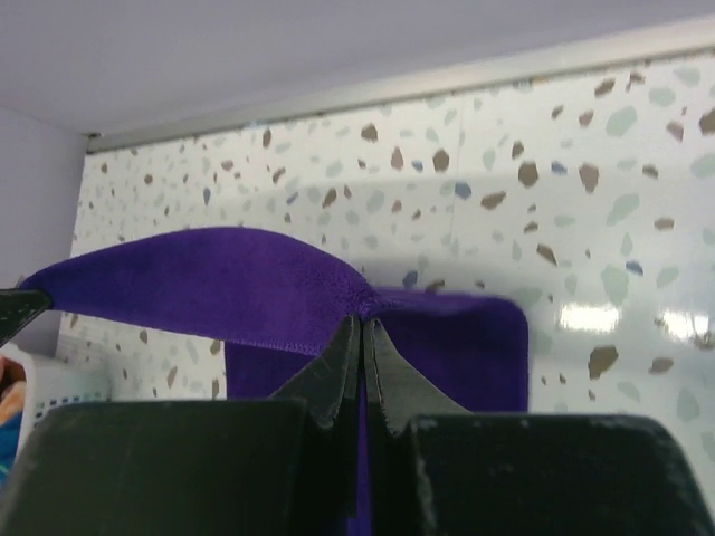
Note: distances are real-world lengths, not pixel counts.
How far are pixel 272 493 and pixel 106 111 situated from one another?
66.4 centimetres

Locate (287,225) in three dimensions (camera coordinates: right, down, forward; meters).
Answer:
(-0.078, -0.049, 0.433)

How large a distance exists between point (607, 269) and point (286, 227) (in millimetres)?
282

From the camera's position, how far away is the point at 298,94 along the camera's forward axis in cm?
44.6

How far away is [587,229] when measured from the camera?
11.64 inches

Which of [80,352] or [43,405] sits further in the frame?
[80,352]

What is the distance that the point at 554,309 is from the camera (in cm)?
30.1

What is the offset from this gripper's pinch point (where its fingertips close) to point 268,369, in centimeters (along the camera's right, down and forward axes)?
(-8.6, 6.6, 24.2)

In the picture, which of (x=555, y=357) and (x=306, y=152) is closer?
(x=555, y=357)

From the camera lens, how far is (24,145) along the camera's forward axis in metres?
0.637

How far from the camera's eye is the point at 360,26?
1.098 feet

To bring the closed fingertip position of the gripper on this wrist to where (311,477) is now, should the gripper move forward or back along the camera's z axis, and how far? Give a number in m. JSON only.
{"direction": "back", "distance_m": 0.105}

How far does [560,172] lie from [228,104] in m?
0.367

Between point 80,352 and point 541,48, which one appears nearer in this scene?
point 541,48

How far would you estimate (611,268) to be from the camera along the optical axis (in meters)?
0.286

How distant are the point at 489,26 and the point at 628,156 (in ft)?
0.451

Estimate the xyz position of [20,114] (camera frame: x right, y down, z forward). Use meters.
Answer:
(-0.497, -0.231, 0.625)

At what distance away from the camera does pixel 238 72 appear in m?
0.422

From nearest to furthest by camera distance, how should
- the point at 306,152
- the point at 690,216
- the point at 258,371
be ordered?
the point at 690,216, the point at 258,371, the point at 306,152

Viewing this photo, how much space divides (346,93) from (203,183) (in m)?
0.204

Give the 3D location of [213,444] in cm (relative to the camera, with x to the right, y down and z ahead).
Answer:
(-1.1, 1.2, 3.2)

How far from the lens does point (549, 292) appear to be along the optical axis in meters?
0.304

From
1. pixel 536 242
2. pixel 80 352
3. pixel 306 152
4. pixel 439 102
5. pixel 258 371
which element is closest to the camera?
pixel 536 242

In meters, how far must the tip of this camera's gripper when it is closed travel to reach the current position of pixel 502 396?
0.192

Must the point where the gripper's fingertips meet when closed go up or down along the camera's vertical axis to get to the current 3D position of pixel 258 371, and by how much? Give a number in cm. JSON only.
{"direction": "down", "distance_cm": 6.9}

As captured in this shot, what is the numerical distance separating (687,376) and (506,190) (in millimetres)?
166

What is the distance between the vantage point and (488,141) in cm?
33.8
